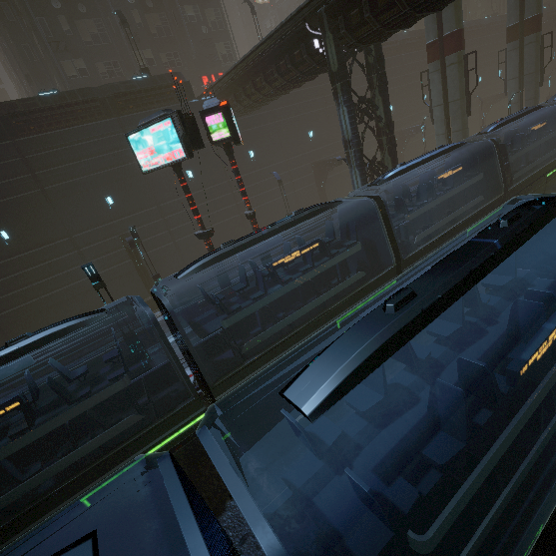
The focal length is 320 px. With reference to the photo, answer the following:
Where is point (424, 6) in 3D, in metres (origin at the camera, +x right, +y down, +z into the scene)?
(5.23, -9.62, 11.46)

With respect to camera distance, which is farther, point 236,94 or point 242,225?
point 242,225

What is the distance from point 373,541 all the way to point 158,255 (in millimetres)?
23871

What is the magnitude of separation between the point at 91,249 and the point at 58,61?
691 inches

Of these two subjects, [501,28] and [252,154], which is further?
[501,28]

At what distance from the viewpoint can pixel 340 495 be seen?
13.3 ft

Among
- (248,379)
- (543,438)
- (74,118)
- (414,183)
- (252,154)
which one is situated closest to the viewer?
(543,438)

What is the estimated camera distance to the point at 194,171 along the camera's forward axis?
25113 millimetres

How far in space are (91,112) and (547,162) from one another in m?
28.8

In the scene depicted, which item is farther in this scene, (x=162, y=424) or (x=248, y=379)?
(x=248, y=379)

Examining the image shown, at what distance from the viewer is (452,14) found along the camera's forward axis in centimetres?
1859

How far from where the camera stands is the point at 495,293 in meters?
6.56

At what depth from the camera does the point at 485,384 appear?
3.97m

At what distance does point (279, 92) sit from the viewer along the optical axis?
1966 centimetres

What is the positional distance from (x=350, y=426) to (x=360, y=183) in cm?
1451

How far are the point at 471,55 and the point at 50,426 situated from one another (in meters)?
54.6

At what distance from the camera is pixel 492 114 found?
4532 centimetres

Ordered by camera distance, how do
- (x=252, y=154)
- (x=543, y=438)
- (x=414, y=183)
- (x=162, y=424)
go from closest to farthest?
(x=543, y=438) → (x=162, y=424) → (x=252, y=154) → (x=414, y=183)

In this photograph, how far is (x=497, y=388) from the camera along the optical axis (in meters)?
3.90

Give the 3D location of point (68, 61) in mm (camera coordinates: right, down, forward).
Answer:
(-17457, -18066, 27917)

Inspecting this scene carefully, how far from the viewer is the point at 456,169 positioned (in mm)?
13407

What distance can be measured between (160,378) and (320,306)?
19.5 feet

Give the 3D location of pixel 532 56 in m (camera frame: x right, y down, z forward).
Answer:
(19.46, -16.87, 24.23)
